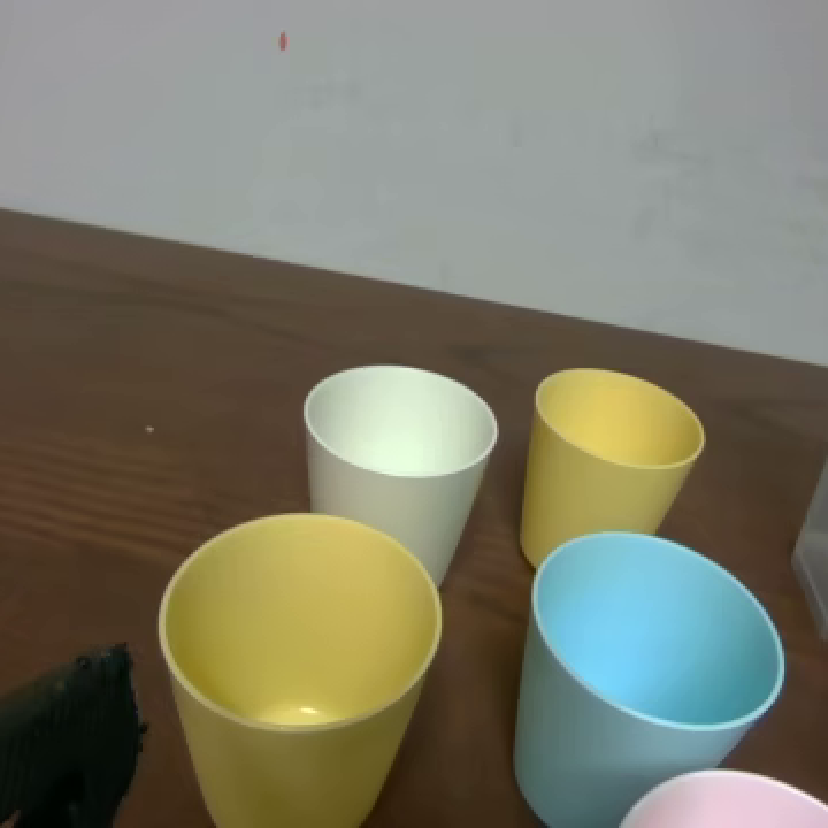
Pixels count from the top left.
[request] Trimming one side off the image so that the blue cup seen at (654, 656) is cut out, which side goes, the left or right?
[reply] right
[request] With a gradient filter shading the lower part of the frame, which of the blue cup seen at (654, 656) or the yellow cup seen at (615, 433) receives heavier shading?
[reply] the blue cup
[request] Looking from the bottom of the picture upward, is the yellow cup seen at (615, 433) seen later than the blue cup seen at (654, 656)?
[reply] yes
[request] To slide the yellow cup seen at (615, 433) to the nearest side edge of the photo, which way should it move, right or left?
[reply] right
